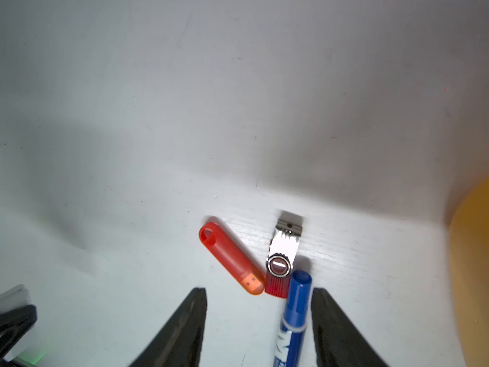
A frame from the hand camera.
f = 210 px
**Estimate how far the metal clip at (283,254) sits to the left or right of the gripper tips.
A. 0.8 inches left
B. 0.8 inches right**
B

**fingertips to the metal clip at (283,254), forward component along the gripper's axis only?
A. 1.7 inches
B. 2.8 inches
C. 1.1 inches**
A

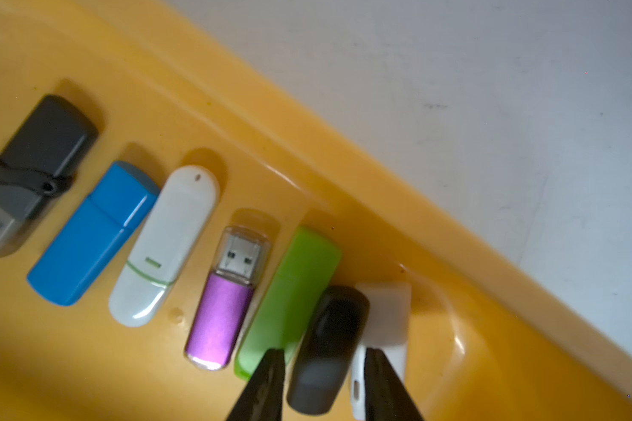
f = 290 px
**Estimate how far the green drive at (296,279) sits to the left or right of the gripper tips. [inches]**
0.3 inches left

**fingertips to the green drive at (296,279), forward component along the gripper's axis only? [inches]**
0.7 inches

